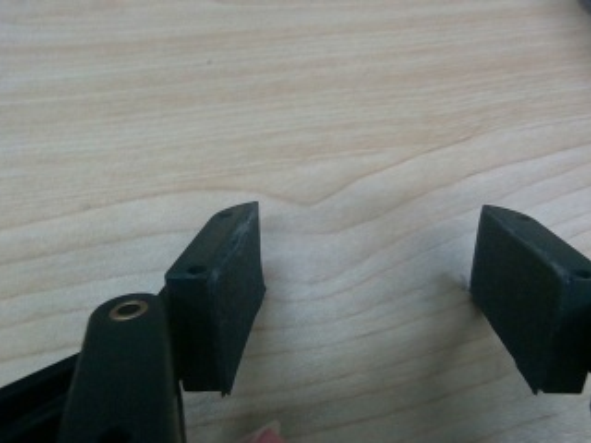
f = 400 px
Question: how far away is the surface at 303,408 from the camera in this shot
Answer: 3.7 inches

Question: Looking at this photo, what's the depth of the surface at 438,263?
Answer: 4.3 inches

Question: nearer the camera? the surface at 242,403 or the surface at 176,80
Answer: The surface at 242,403

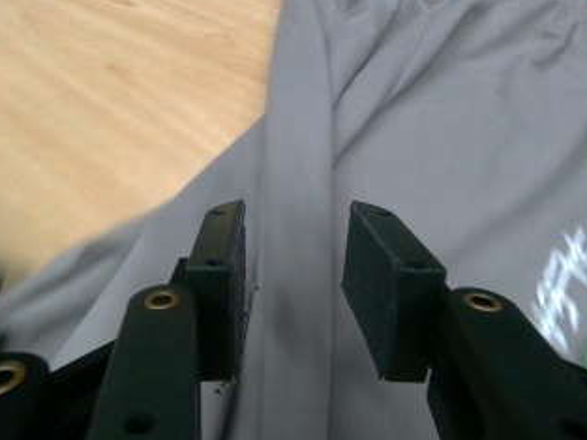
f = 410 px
Question: how far away is the surface at 377,175 from the camera in this shot
Answer: 7.8 inches

Question: Looking at this photo, what's the depth of the surface at 184,146?
Answer: 8.0 inches

Question: nearer the camera? the surface at 126,133 or the surface at 276,259
Answer: The surface at 276,259

